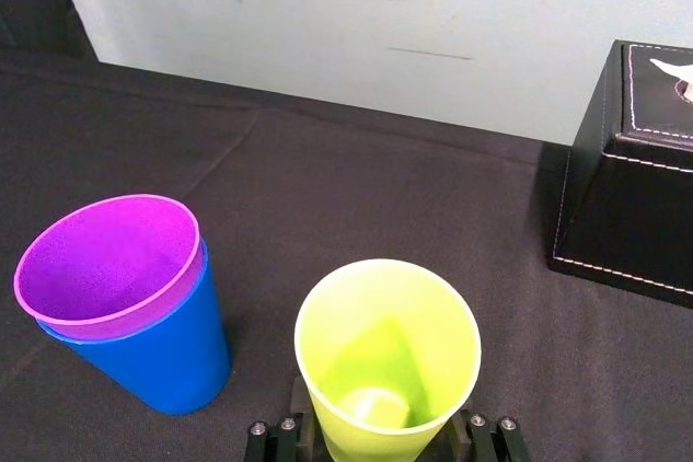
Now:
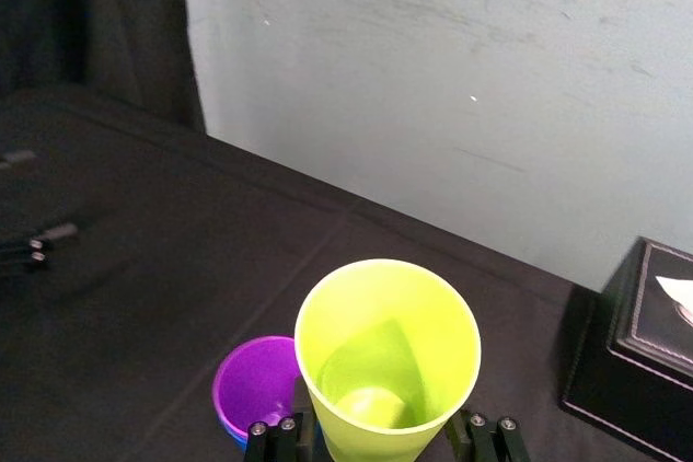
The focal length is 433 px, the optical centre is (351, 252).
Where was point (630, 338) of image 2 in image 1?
[630, 131]
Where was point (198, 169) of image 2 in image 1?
[77, 92]
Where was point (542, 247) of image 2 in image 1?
hidden
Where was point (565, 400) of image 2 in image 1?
[555, 255]
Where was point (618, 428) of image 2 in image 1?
[626, 275]
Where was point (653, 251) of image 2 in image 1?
[633, 49]
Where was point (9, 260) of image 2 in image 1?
out of view
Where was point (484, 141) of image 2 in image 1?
[419, 31]
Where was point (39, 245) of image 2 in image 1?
out of view
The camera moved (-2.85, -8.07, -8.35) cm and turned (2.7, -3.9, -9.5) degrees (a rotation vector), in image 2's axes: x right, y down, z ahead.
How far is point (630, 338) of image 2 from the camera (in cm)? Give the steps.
Match in image 1: (630, 131)
Lens distortion: small
Without the rotation = (630, 131) rotated by (-2.7, 3.9, 9.5) degrees = (686, 199)
Shift in y = 199 - 338 = -139 px
Pixels from centre = 199 - 252 = -53 px
Depth = (focal length · move down - pixels from centre · move ahead) / shift = (433 · (-8.07) - (-53) · (-8.35)) / (-139) = (-3494.31 - 442.55) / (-139) = -3936.86 / (-139) = 28.3 cm
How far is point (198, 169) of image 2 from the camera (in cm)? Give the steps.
Match in image 1: (77, 92)
Lens distortion: small
Without the rotation = (77, 92) rotated by (-2.7, 3.9, 9.5) degrees = (147, 82)
Shift in y = 82 - 169 = -87 px
Pixels from centre = 82 - 252 = -170 px
Depth = (focal length · move down - pixels from centre · move ahead) / shift = (433 · (-8.07) - (-170) · (-8.35)) / (-87) = (-3494.31 - 1419.5) / (-87) = -4913.81 / (-87) = 56.5 cm
